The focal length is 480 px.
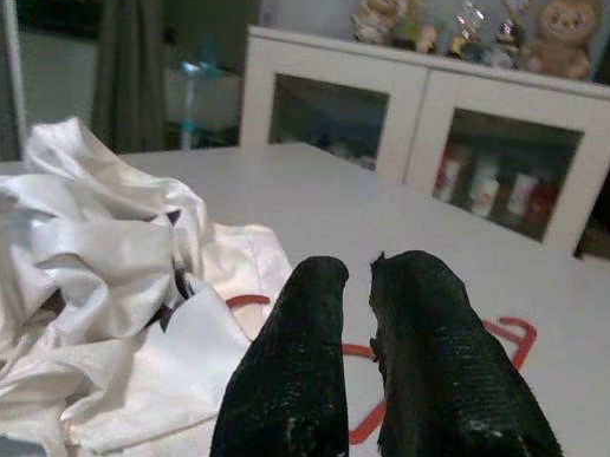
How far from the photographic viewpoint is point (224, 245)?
17.26 inches

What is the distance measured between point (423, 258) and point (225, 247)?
356 millimetres

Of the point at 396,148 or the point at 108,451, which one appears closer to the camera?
the point at 108,451

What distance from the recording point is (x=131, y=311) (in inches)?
11.83

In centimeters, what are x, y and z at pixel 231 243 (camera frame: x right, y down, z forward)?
(-6.9, 1.4, 44.3)

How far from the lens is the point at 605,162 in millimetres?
914

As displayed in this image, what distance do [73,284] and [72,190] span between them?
64 mm

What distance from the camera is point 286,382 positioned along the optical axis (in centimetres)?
6.2

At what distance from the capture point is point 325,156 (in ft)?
2.848

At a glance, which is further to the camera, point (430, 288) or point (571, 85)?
point (571, 85)

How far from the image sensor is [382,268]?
97 millimetres

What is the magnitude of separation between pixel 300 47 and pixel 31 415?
92.0cm

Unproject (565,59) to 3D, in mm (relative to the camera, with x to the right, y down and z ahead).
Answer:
(605, -393, 1078)

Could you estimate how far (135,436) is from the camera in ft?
0.808

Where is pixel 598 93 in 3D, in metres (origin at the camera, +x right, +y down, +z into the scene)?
(0.557, -0.256, 0.877)

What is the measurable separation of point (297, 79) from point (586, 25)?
667mm

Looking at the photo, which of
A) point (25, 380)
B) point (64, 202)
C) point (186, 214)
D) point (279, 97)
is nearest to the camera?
point (25, 380)

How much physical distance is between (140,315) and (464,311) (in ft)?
0.858

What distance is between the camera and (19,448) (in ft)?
0.761

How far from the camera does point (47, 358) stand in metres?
0.252

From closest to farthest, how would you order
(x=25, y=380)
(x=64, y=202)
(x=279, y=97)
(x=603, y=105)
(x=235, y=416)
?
(x=235, y=416)
(x=25, y=380)
(x=64, y=202)
(x=603, y=105)
(x=279, y=97)

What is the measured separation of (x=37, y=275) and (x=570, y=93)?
0.964 m

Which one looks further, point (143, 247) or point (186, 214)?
point (186, 214)
